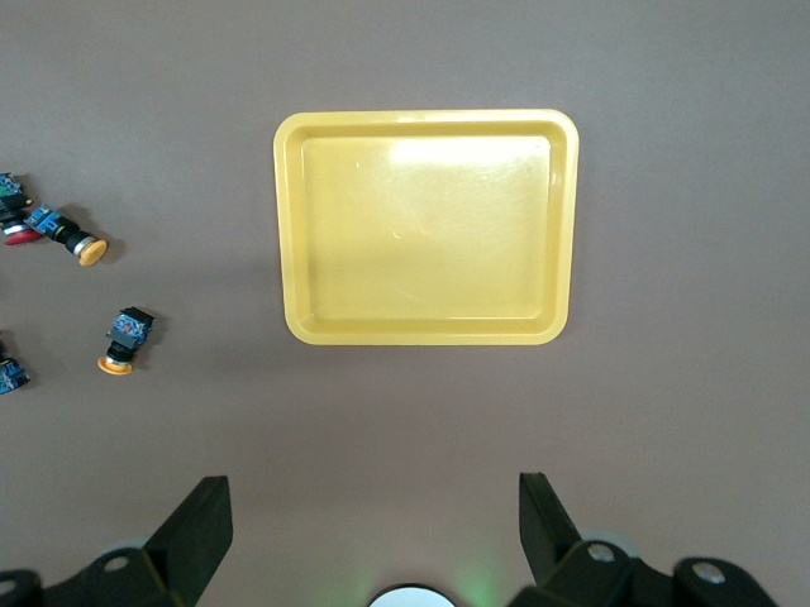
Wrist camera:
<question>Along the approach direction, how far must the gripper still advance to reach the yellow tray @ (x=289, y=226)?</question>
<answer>Approximately 16.2 inches.</answer>
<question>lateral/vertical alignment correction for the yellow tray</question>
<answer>Left 4.8 inches and up 4.0 inches.</answer>
